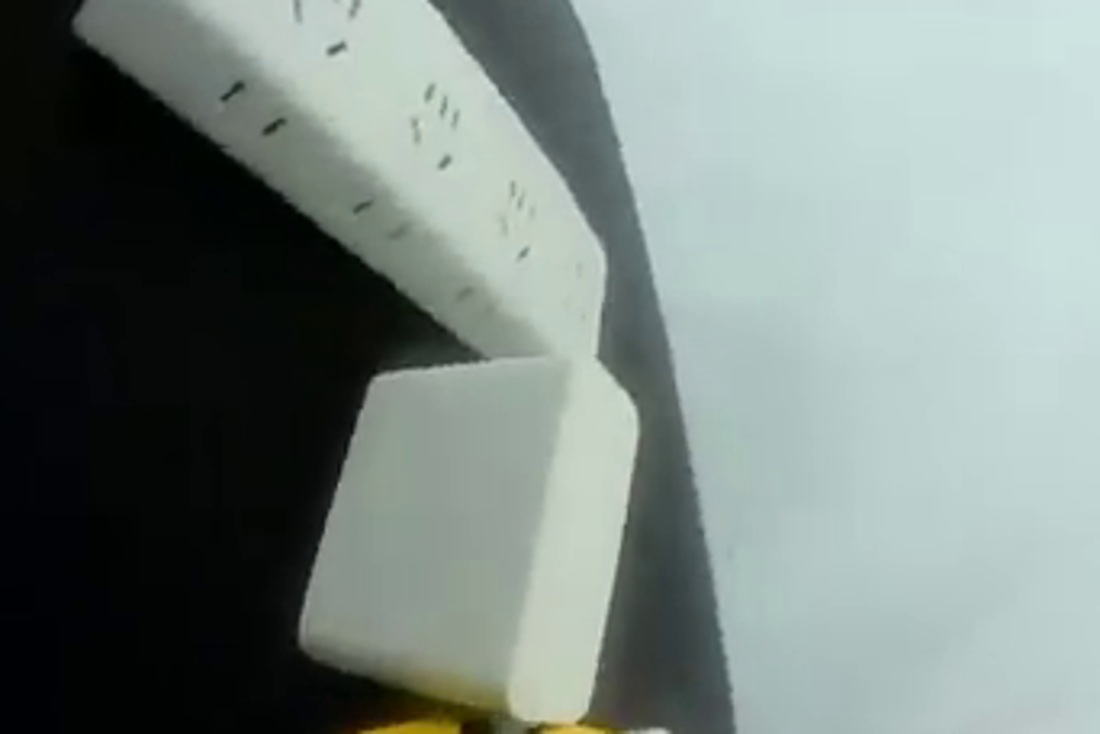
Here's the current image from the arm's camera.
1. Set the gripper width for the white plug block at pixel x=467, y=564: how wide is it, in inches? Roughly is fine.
2 inches
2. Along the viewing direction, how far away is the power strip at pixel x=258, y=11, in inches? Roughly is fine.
4 inches
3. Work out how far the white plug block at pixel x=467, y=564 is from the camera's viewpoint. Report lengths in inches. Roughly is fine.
5 inches
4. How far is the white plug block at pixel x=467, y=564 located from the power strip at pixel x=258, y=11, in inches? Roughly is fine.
4 inches
